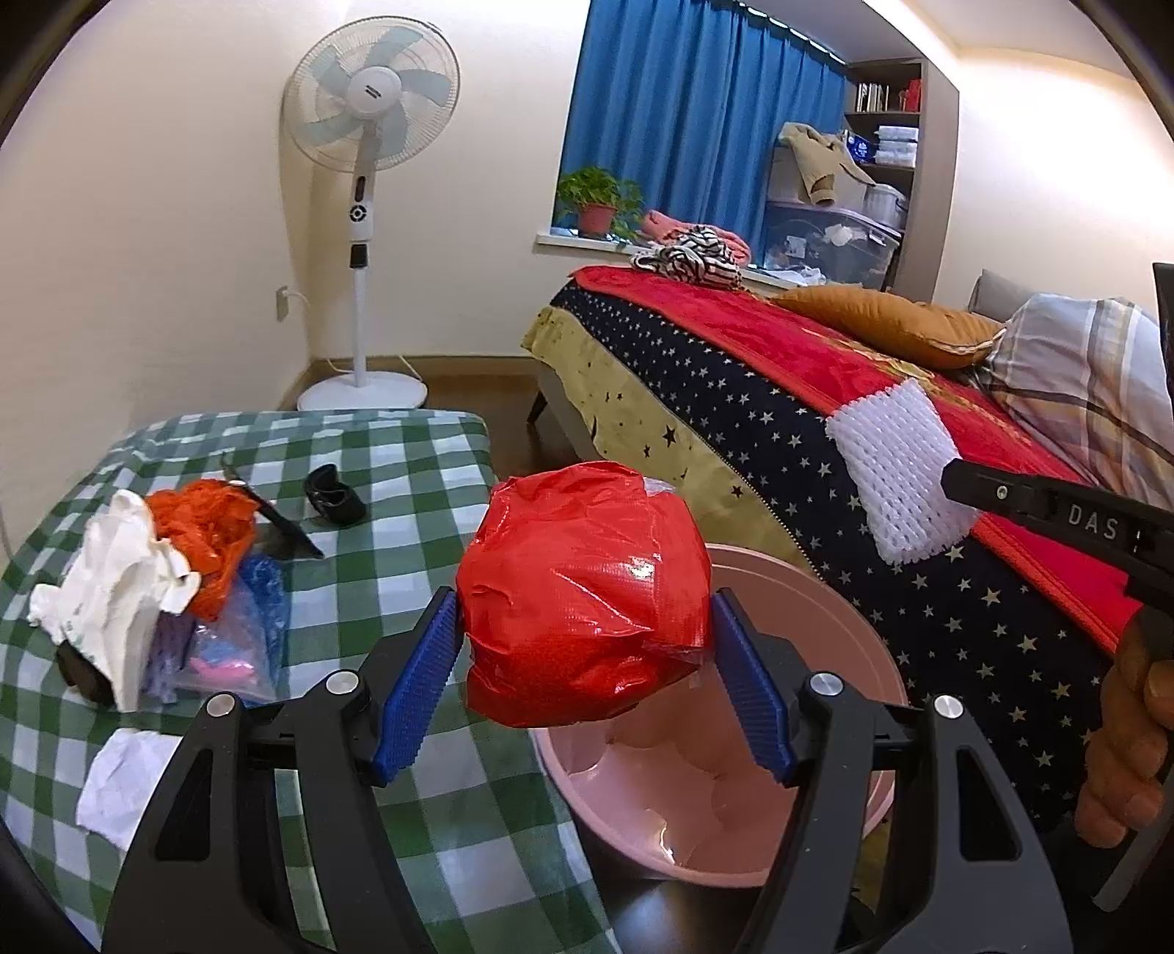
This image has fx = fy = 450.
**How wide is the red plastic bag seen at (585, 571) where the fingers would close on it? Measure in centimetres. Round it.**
7 centimeters.

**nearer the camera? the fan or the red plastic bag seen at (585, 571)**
The red plastic bag.

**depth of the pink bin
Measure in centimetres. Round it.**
42 centimeters.

